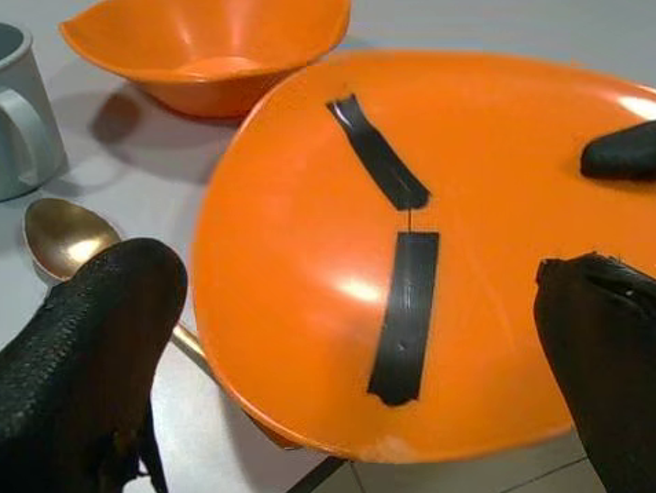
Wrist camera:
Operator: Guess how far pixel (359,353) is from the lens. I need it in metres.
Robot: 0.213
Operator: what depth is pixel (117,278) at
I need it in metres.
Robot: 0.077
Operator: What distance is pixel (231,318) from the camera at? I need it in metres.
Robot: 0.204
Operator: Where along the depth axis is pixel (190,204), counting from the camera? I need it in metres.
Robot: 0.314
